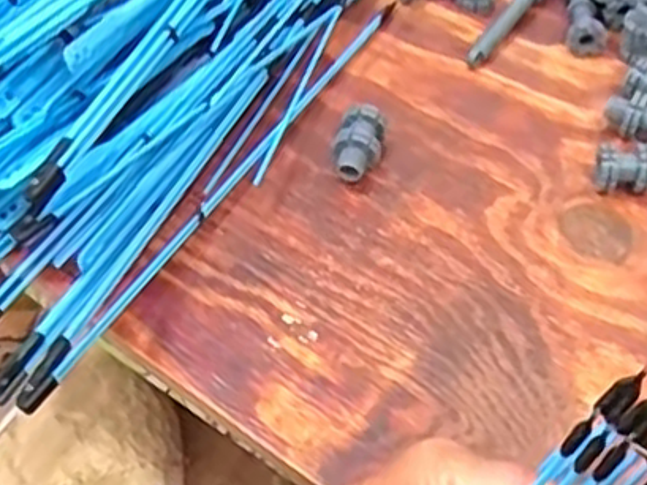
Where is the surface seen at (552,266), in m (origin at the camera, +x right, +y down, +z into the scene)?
(0.109, 0.011, 0.441)

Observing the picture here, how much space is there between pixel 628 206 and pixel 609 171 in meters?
0.020

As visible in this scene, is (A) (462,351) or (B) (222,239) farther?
(B) (222,239)

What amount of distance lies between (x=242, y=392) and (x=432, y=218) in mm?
131

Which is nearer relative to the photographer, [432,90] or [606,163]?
[606,163]

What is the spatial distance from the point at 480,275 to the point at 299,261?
87mm

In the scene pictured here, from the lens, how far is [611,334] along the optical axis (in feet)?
1.375

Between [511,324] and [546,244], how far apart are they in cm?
5.1

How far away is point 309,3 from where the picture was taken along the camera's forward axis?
538 mm

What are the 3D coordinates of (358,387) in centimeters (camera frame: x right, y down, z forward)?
(1.5, 6.3, 41.0)

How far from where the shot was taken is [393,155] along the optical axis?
0.497 meters

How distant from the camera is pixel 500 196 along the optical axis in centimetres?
47.2

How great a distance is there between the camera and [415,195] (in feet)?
1.572

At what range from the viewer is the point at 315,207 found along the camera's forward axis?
1.562 feet

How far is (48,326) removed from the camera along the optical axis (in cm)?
43.4

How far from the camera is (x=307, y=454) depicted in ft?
1.290

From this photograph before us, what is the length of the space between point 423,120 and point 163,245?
0.157m

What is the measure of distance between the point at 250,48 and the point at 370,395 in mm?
209

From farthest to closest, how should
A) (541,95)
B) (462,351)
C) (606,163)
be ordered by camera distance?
(541,95) > (606,163) > (462,351)

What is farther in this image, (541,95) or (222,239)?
(541,95)

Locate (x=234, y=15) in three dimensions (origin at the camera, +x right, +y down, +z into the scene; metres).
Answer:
(-0.047, -0.121, 0.504)

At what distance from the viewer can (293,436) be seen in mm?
397

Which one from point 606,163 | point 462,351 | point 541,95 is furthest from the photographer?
point 541,95
